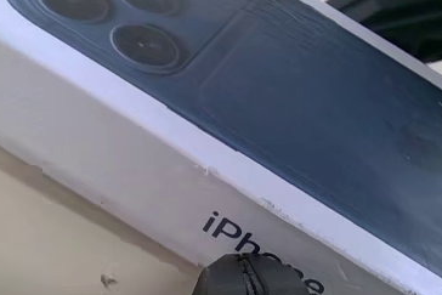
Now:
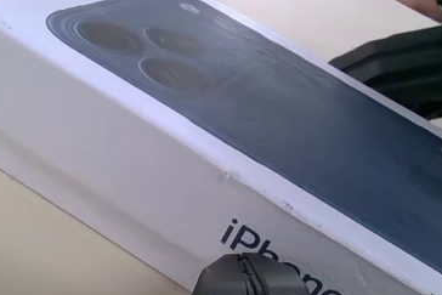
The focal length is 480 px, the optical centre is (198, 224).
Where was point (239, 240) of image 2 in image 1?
moved
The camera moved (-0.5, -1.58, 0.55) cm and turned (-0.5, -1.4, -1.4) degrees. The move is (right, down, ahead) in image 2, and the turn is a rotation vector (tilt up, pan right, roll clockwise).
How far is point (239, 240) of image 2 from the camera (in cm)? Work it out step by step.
Same point in image 1: it moved, so can't triangulate
Estimated depth ≈ 9.9 cm
